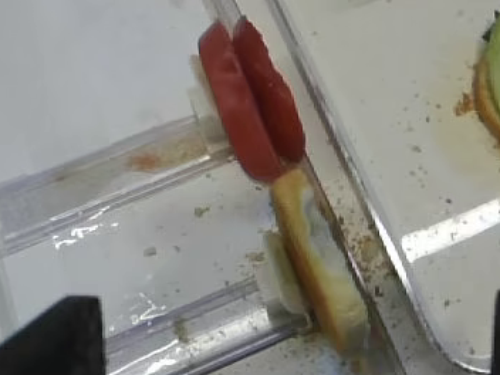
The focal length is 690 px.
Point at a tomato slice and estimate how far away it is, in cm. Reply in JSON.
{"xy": [273, 95], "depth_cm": 33.1}
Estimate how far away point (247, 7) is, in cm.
42.0
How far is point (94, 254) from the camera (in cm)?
37.2
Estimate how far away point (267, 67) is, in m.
0.333
